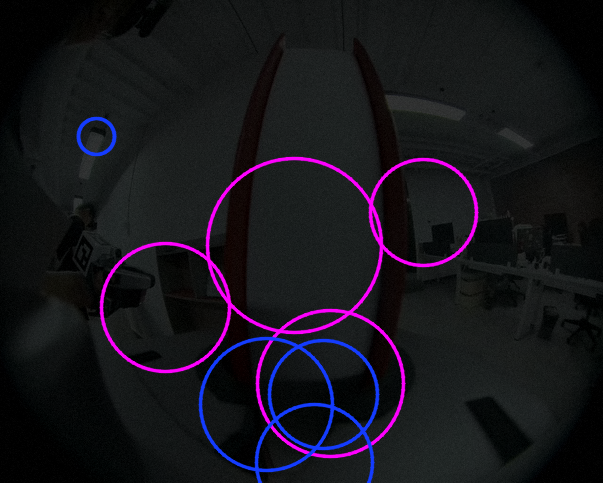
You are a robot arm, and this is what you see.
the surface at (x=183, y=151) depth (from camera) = 66.5 centimetres
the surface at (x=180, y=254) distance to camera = 67.6 centimetres
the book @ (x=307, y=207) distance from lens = 4.9 centimetres
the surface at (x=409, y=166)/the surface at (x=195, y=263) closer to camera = the surface at (x=195, y=263)
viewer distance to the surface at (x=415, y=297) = 216.5 centimetres
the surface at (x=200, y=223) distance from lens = 63.0 centimetres
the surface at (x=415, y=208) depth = 268.1 centimetres
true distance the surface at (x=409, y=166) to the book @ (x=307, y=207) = 373.8 centimetres
